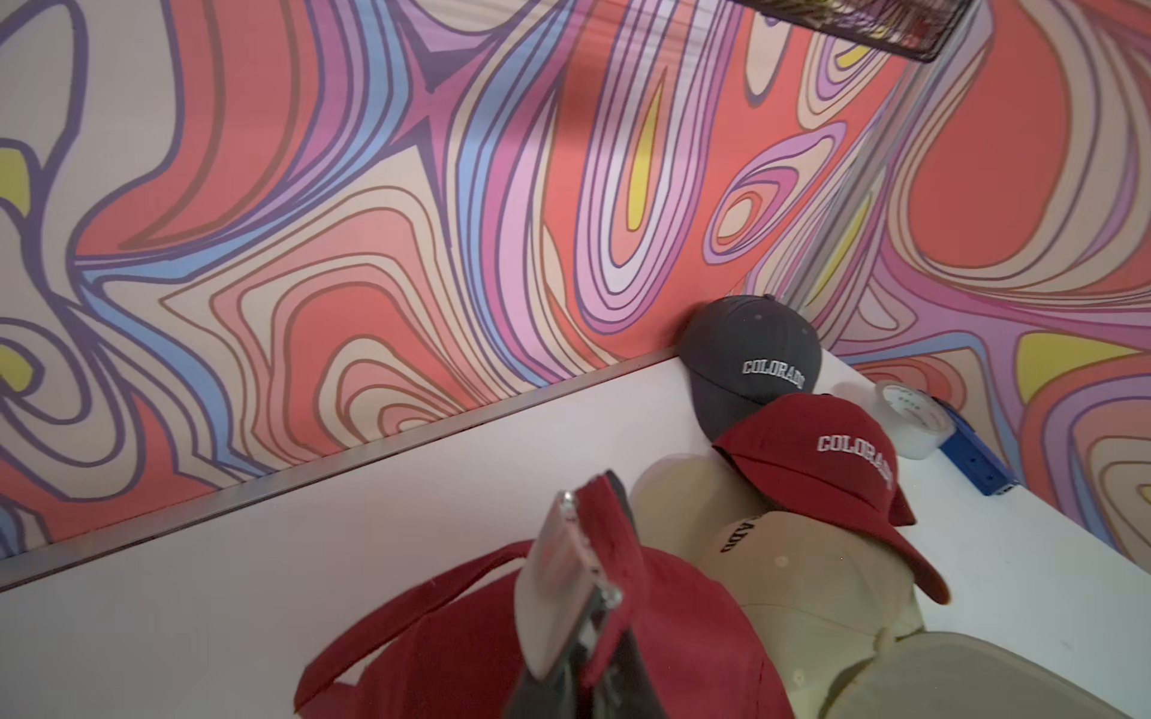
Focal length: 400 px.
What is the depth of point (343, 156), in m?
0.275
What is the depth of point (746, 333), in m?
0.517
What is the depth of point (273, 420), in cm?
34.0
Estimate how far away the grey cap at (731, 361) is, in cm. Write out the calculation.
True span ≈ 16.9 cm
Edge pixels: (689, 383), (809, 322)
Span in the image = √((809 - 689)² + (383 - 322)²) = 135 px
Depth = focal length × true span / span in the image = 400 × 16.9 / 135 = 50.1 cm
